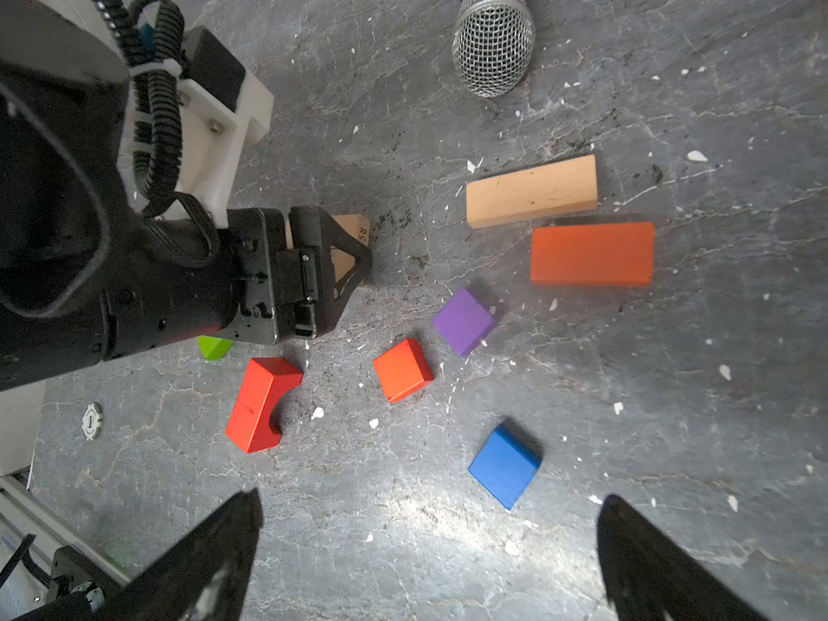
- Exchanging the orange block @ (592, 255) with the purple cube @ (464, 322), does the purple cube @ (464, 322) travel toward the image's right or left side?
= right
- Would a robot that believes the purple cube @ (464, 322) is further left than the orange block @ (592, 255) in this view be mistaken?
= no
- If someone said the camera shows the blue cube @ (506, 464) on the gripper's right, would you disagree or agree?
= agree
